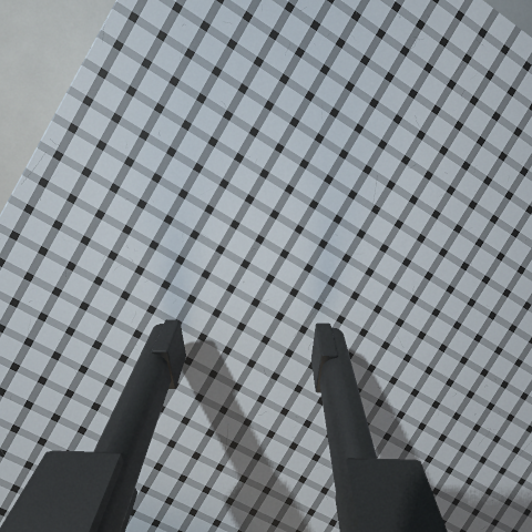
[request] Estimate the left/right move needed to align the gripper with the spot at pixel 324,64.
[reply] right 4 centimetres
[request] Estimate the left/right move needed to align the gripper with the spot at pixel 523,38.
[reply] right 15 centimetres
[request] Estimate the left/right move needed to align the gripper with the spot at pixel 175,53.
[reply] left 4 centimetres
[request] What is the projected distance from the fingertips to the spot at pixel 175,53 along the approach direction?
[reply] 7 centimetres
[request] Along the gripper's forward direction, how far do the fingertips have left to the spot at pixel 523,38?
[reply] 10 centimetres
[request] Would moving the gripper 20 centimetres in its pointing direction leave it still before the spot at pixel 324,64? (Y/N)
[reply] N
